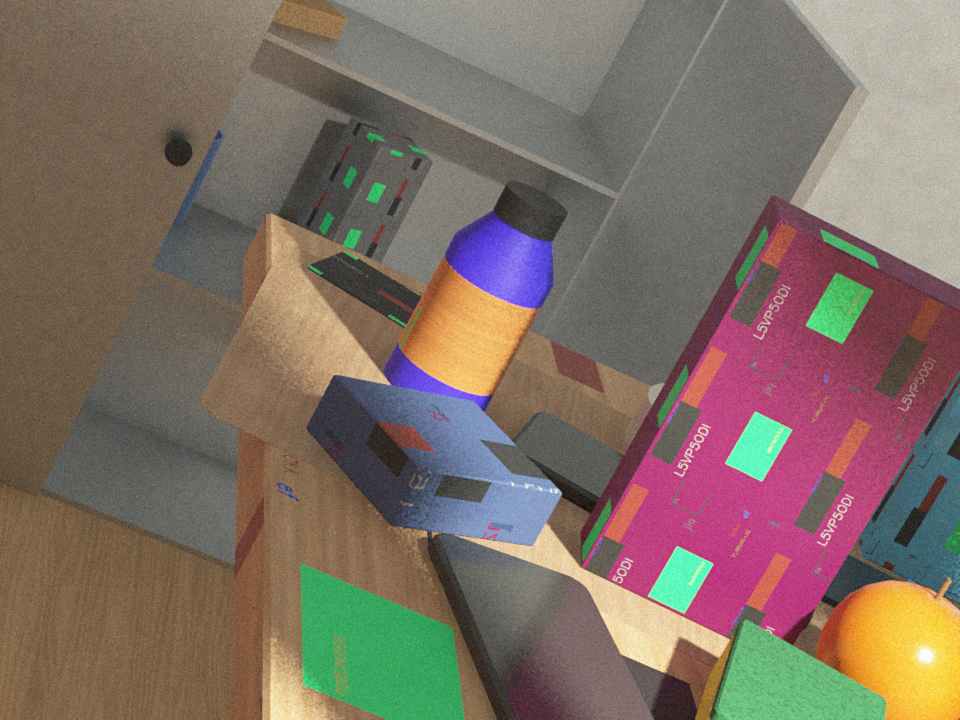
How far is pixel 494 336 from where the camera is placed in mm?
1205

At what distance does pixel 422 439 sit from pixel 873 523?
1.046 ft

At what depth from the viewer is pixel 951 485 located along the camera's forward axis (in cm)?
131.2

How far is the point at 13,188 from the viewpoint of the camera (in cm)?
274.9

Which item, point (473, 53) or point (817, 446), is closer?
point (817, 446)

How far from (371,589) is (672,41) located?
191.8 cm

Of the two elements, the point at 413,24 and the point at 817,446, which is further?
the point at 413,24

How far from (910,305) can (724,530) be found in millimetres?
120

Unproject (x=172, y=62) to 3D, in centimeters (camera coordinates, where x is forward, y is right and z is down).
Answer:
(271.6, -30.3, -29.3)

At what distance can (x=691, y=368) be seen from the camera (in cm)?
111.3

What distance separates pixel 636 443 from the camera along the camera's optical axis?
3.762 ft

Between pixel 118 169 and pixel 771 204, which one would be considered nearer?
pixel 771 204

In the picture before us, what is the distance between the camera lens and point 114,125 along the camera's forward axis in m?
2.735

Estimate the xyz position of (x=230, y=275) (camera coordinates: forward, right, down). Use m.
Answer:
(2.904, -0.263, -0.089)

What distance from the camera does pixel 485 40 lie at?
9.922 ft

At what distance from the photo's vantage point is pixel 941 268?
411.5 centimetres

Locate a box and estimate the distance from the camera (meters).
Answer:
(432, 462), 1.082 meters

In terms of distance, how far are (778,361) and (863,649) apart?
0.120 m
